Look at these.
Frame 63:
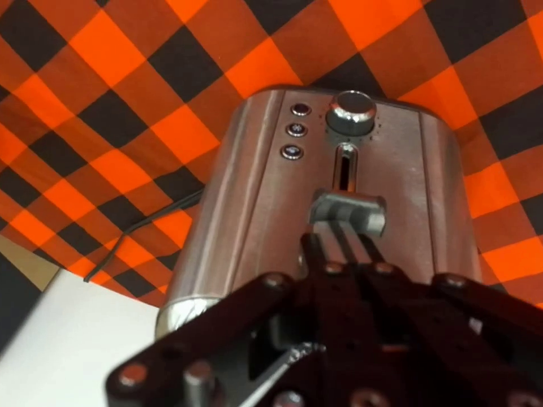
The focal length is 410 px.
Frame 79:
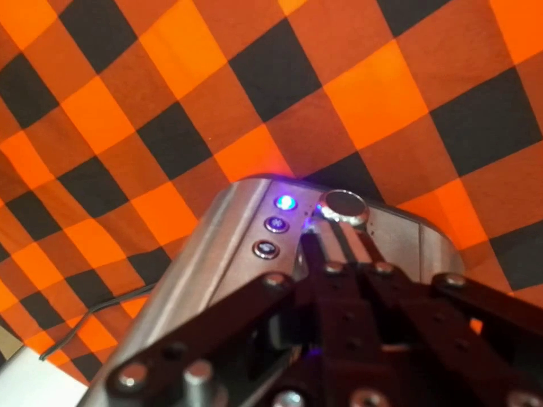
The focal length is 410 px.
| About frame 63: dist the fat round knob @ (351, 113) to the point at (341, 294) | 13.7cm |
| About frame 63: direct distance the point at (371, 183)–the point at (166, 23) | 16.6cm |
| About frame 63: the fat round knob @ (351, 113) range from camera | 22.7cm |
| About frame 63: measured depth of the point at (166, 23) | 26.2cm |
